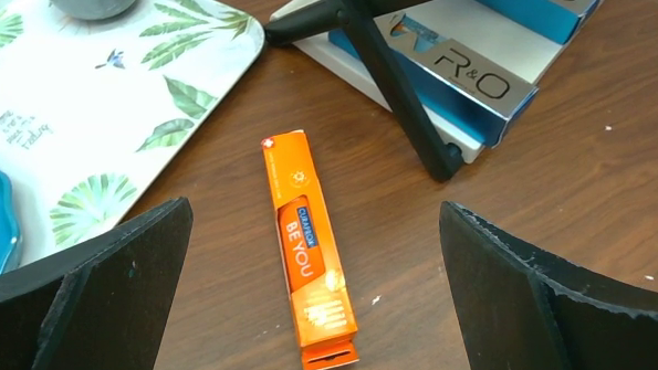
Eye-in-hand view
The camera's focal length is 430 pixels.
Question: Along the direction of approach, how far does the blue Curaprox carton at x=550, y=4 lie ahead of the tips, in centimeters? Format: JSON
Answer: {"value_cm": 28.0}

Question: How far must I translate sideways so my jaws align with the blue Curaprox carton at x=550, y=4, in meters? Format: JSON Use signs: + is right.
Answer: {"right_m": 0.210}

